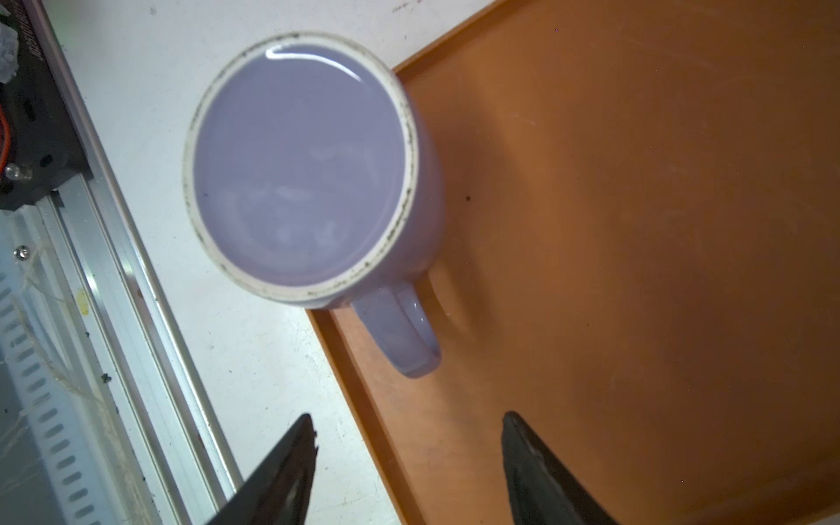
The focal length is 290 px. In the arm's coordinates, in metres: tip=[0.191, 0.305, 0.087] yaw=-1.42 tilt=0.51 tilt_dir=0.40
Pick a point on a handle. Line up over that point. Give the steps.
Handle: pixel (389, 310)
Where the gripper would land: (417, 360)
Gap right in the picture ~ -0.004 m
Gap up in the picture ~ 0.036 m
Picture right, in the arm's axes = (cos(yaw), sin(yaw)) = (cos(-1.42), sin(-1.42)) = (0.150, -0.989)
Picture up, in the arm's axes = (-sin(yaw), cos(yaw)) = (0.989, 0.150)
Move = gap right * picture right + gap up * picture up = -0.004 * (0.150, -0.989) + 0.036 * (0.989, 0.150) = (0.035, 0.009) m
Target = tip + move = (0.191, 0.305) + (0.035, 0.009) = (0.226, 0.314) m
Distance to move = sqrt(0.035**2 + 0.009**2) = 0.036 m
Lined up to begin with (within 0.02 m)? 0.036 >= 0.02, so no
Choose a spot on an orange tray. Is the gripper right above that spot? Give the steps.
Orange tray: pixel (631, 285)
Where the gripper would land: (417, 360)
Gap right in the picture ~ 0.109 m
Gap up in the picture ~ 0.040 m
Picture right, in the arm's axes = (cos(yaw), sin(yaw)) = (cos(-1.42), sin(-1.42)) = (0.150, -0.989)
Picture up, in the arm's axes = (-sin(yaw), cos(yaw)) = (0.989, 0.150)
Move = gap right * picture right + gap up * picture up = 0.109 * (0.150, -0.989) + 0.040 * (0.989, 0.150) = (0.056, -0.102) m
Target = tip + move = (0.191, 0.305) + (0.056, -0.102) = (0.247, 0.203) m
Distance to move = sqrt(0.056**2 + (-0.102)**2) = 0.116 m
Lined up (within 0.02 m)? 0.116 >= 0.02, so no
